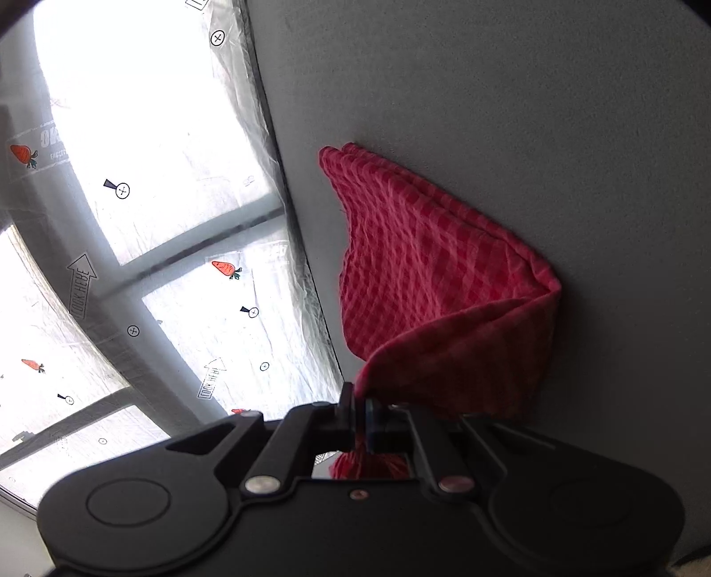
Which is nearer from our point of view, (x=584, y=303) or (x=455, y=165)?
(x=584, y=303)

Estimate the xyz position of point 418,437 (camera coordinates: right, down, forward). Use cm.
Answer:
(1.4, 3.2, 7.7)

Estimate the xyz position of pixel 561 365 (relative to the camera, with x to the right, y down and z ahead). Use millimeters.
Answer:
(119, 34, 172)

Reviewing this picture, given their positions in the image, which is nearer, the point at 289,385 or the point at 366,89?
the point at 366,89

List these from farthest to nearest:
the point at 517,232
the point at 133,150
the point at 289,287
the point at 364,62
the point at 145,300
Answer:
the point at 289,287 > the point at 145,300 > the point at 133,150 > the point at 364,62 > the point at 517,232

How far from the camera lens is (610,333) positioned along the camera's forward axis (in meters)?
0.130

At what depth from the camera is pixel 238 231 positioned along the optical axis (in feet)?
2.002

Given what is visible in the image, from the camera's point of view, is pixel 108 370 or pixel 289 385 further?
pixel 289 385

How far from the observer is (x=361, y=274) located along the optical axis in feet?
1.065

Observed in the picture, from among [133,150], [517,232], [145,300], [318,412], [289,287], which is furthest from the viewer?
[289,287]

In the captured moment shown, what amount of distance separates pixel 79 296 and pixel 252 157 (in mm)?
445

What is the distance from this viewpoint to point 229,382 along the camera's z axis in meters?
0.831

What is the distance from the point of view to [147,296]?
1.869ft

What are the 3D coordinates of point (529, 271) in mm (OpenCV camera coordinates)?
(82, -19, 149)

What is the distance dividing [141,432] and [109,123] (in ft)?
2.648

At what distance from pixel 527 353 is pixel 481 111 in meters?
0.125

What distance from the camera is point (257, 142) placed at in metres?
0.531

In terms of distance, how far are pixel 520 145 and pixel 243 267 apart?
630 millimetres

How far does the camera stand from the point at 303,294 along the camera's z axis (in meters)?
0.798

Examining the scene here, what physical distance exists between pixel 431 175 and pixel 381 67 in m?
0.091

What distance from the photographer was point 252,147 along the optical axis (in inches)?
20.97

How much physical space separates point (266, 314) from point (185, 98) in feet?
1.711

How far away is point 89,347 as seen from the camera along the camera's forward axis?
550 mm
